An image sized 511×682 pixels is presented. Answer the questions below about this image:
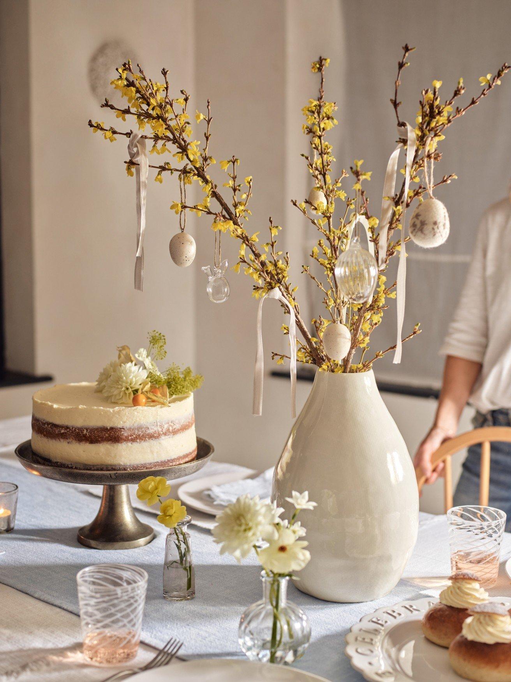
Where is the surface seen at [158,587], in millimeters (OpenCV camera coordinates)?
(-138, 352, 1044)

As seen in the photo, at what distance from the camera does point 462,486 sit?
1.81 metres

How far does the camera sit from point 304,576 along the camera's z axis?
3.18ft

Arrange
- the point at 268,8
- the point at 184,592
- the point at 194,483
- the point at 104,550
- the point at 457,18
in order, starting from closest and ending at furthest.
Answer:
the point at 184,592 → the point at 104,550 → the point at 194,483 → the point at 457,18 → the point at 268,8

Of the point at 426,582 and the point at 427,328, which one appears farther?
the point at 427,328

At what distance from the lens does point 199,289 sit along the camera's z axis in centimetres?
355

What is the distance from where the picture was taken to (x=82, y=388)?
134cm

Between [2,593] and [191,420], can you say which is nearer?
[2,593]

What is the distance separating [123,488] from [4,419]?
1.87m

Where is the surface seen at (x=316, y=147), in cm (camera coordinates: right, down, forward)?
(8, -25, 94)

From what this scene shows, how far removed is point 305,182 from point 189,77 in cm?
78

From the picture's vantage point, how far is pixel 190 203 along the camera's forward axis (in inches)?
143

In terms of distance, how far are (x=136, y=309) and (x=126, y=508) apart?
2.13 meters

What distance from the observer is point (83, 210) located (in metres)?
3.01

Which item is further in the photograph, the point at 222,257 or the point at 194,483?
the point at 222,257

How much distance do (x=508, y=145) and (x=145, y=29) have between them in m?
1.65

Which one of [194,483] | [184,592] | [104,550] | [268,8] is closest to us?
[184,592]

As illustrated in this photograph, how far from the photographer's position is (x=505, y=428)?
1634mm

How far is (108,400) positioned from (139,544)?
245mm

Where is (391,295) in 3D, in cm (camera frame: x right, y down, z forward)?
(18, -6, 99)

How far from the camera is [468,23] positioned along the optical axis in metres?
2.64

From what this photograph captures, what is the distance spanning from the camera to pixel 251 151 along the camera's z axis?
3309mm

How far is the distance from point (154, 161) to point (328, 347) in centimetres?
245
